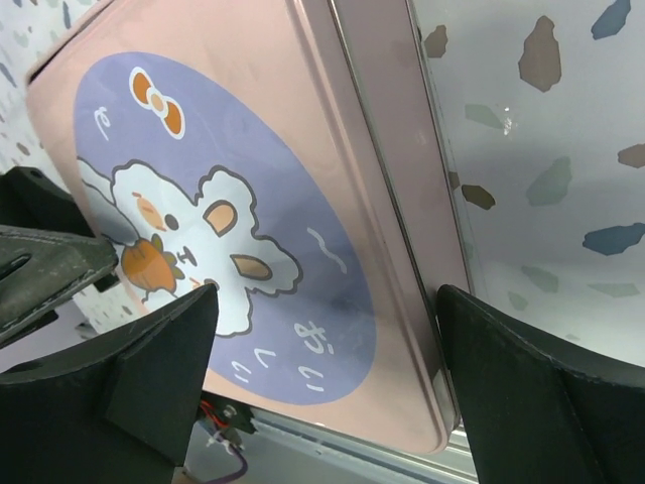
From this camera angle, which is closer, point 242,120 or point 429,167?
point 242,120

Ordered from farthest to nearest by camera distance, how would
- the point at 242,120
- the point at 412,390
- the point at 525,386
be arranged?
the point at 412,390, the point at 242,120, the point at 525,386

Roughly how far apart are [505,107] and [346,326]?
9.2 centimetres

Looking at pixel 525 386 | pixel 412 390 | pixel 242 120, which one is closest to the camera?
pixel 525 386

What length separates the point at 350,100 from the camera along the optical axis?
0.324 ft

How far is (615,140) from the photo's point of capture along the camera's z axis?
122mm

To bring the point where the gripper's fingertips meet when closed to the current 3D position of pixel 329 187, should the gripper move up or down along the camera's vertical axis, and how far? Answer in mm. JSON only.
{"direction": "up", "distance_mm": 34}

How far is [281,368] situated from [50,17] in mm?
260

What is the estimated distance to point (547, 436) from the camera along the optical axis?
74 mm

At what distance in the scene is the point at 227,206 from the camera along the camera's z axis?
13.6 centimetres

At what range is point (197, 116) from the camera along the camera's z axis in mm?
121

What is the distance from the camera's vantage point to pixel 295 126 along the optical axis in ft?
0.335

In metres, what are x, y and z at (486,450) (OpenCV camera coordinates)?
(0.041, 0.053, 0.103)

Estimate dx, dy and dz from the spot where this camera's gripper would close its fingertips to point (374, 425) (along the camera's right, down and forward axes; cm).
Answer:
(1.9, 5.2, 0.7)

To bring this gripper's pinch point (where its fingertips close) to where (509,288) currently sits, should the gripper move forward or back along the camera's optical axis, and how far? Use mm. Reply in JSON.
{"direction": "forward", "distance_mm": 20}

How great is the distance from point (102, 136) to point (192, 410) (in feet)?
0.376

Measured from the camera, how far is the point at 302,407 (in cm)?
18.4

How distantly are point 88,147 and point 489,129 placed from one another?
16.5cm

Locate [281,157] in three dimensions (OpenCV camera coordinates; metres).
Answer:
(-0.014, -0.025, 0.110)

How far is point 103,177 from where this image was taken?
0.581 ft

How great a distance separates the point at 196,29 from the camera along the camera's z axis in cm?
10.4

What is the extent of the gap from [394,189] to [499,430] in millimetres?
67

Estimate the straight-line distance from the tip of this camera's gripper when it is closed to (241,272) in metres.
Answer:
0.034

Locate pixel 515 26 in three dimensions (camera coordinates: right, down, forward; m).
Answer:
(0.057, -0.068, 0.121)

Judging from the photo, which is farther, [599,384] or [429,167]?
[429,167]

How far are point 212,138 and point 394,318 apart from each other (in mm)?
78

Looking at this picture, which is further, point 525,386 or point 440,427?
point 440,427
